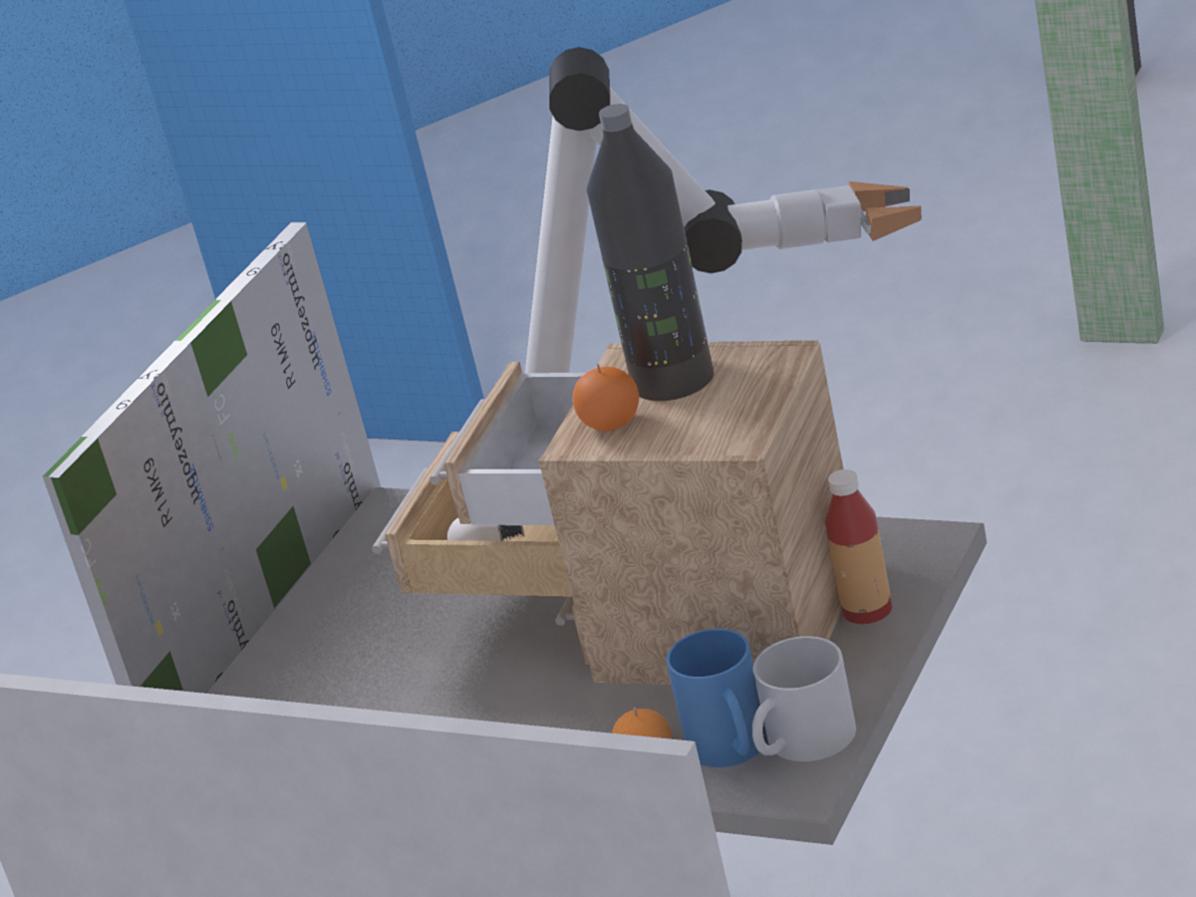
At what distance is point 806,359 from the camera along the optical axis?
9.724 feet

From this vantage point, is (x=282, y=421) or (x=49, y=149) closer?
(x=282, y=421)

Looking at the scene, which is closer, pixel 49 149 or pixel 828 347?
pixel 828 347

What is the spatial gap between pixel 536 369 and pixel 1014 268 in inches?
83.45

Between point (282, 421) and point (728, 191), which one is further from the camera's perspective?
point (728, 191)

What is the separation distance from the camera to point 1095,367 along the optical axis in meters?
4.766

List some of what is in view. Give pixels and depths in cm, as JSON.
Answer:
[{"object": "mug", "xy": [716, 695], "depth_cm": 282.0}]

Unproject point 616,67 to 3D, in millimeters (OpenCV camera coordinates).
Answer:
(40, -834, 6256)

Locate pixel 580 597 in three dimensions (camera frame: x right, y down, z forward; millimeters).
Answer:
(-18, 155, 2978)

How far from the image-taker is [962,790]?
3.888 m

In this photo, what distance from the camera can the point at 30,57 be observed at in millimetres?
5704

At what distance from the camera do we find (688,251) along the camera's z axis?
114.30 inches

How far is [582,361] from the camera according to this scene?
5.144 metres

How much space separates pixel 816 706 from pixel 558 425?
1.621 feet

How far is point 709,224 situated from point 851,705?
0.538 m

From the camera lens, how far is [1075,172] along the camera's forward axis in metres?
4.670

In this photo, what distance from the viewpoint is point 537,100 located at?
20.307ft

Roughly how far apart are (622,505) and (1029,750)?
123.7 centimetres
